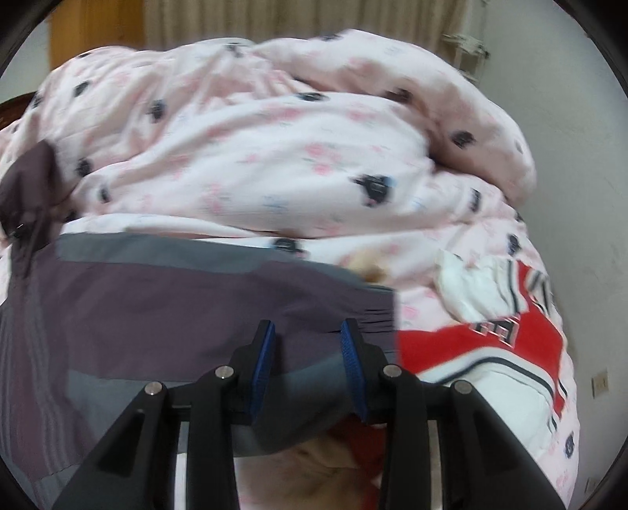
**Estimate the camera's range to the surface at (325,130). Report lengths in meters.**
0.174m.

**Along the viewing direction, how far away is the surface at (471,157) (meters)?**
0.239m.

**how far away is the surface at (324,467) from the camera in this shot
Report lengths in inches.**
4.5in.

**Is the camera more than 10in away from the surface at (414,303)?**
No.

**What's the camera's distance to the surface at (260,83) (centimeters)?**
23.9cm.

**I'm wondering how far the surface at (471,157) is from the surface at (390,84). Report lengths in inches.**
5.9in.

